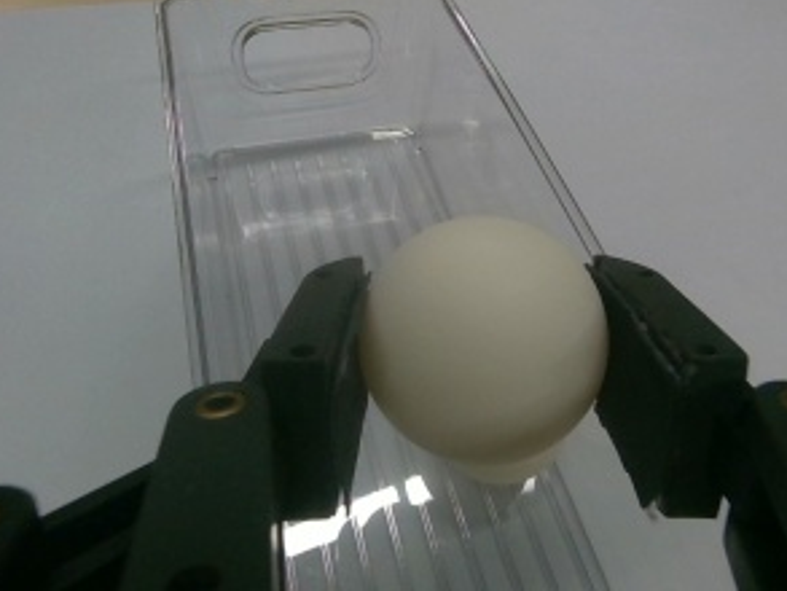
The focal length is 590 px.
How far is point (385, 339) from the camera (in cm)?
8.2
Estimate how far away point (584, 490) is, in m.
0.186
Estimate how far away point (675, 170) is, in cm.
27.7
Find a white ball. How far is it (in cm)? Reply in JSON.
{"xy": [484, 337], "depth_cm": 7.2}
